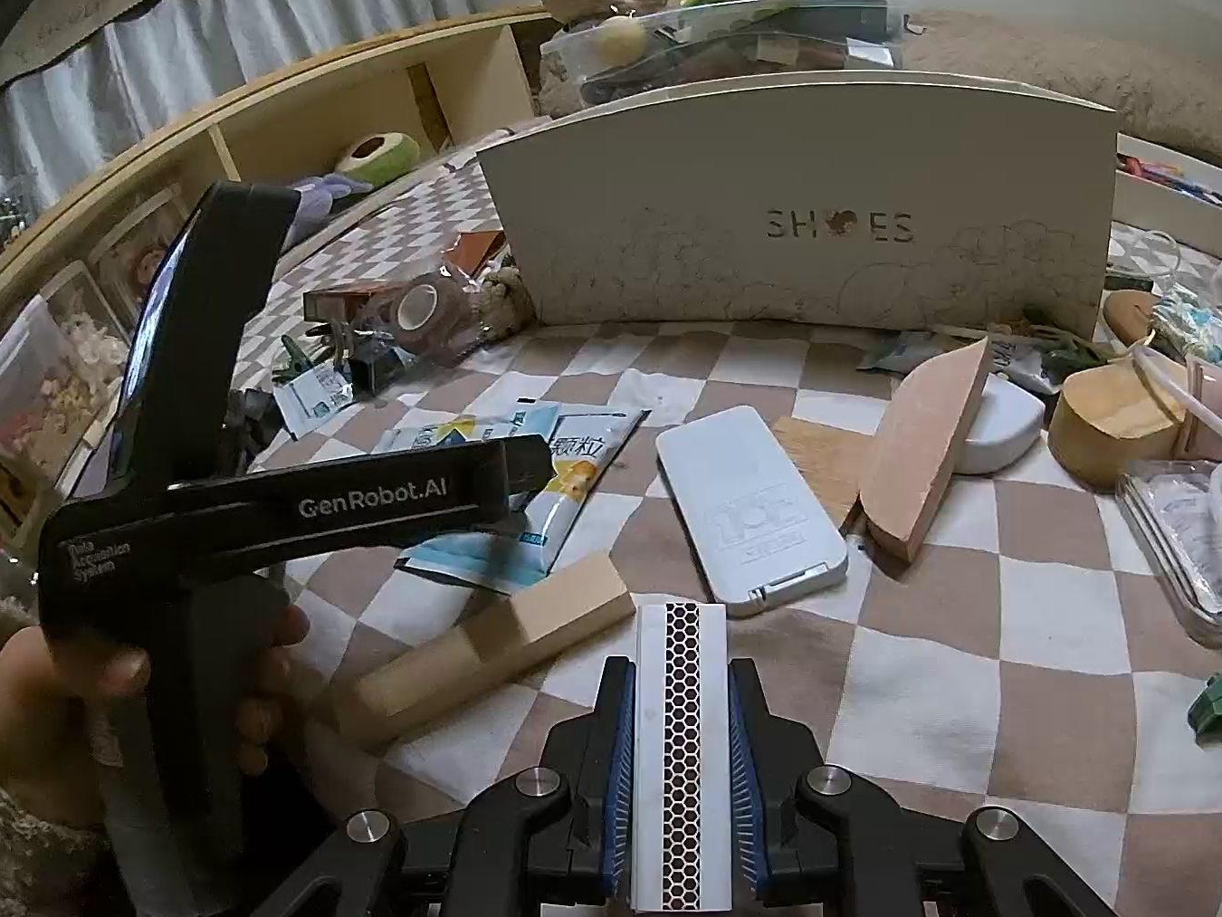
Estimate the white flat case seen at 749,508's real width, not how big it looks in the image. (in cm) Around 3.9 centimetres across.
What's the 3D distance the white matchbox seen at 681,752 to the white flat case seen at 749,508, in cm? Best guess: 8.3 centimetres.
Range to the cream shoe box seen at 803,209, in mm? 206 millimetres from the camera.
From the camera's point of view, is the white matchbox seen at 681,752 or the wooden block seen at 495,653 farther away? The wooden block is further away.
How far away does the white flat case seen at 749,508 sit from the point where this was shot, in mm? 164 millimetres or so.
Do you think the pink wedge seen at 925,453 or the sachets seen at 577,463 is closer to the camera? The pink wedge is closest.
